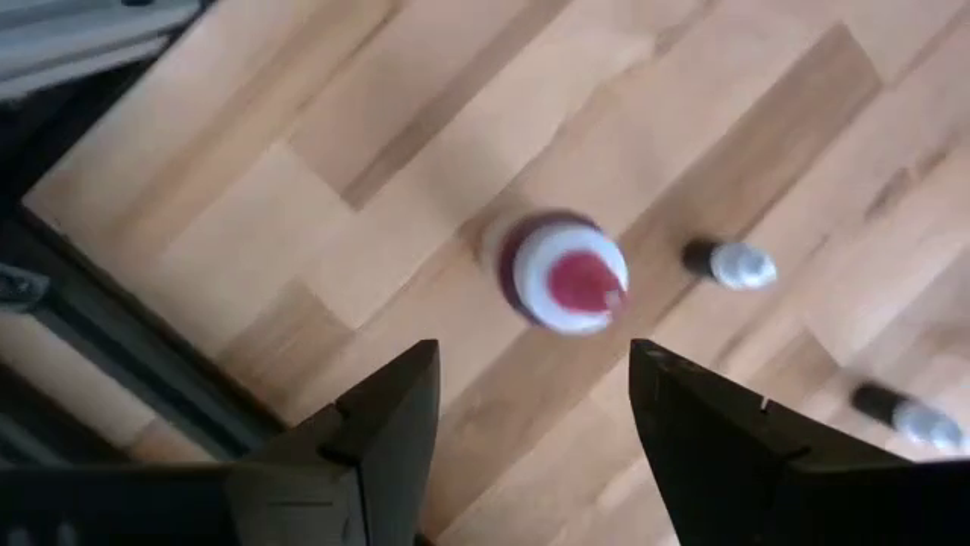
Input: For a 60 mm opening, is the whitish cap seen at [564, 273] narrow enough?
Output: yes
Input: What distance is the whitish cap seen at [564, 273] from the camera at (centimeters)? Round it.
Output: 12 cm
